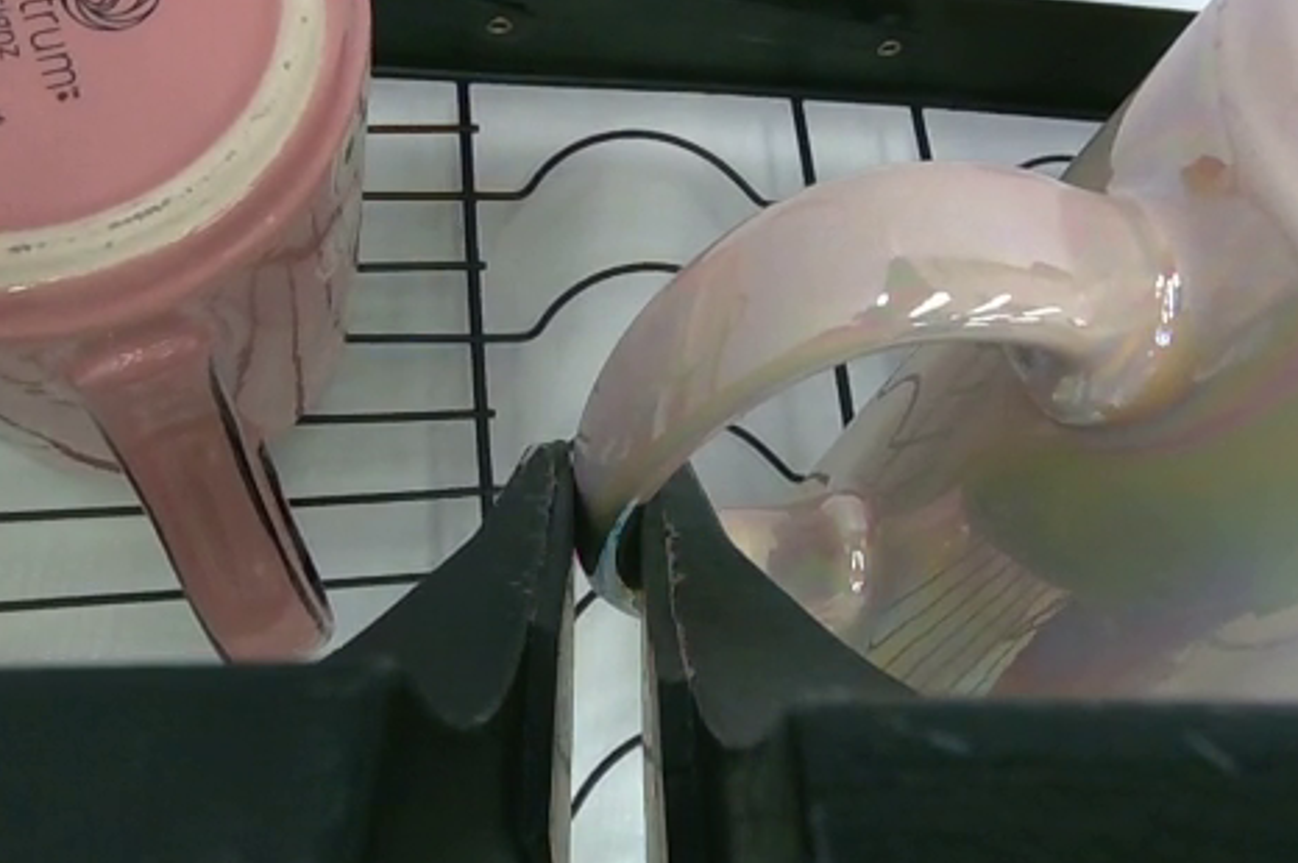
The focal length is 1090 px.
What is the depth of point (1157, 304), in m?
0.10
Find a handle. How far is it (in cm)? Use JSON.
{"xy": [895, 254], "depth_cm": 9.8}
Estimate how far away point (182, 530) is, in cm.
15.8
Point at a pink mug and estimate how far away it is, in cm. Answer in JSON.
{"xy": [34, 9], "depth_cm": 13.2}
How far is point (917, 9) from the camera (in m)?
0.26
